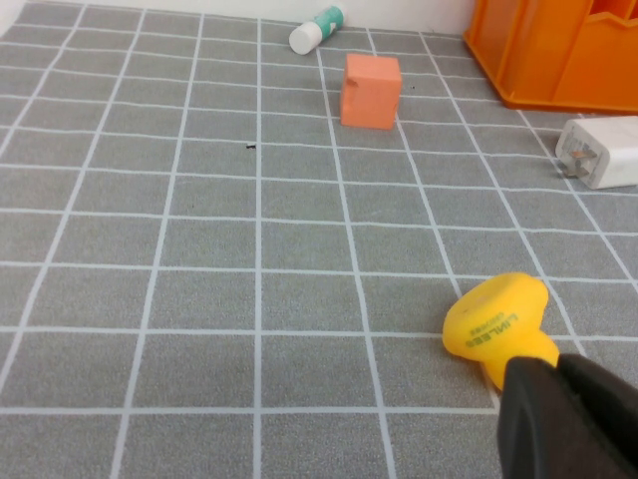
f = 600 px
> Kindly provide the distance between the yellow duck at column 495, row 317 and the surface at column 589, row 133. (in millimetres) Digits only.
207
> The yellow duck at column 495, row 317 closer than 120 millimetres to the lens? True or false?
false
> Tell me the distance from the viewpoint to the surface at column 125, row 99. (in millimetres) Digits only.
413
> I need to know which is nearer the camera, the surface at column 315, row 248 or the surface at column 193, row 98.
surface at column 315, row 248
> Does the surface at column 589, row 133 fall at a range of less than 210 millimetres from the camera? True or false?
false
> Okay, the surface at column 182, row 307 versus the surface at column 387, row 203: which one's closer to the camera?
surface at column 182, row 307
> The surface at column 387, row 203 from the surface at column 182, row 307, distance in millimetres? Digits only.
139
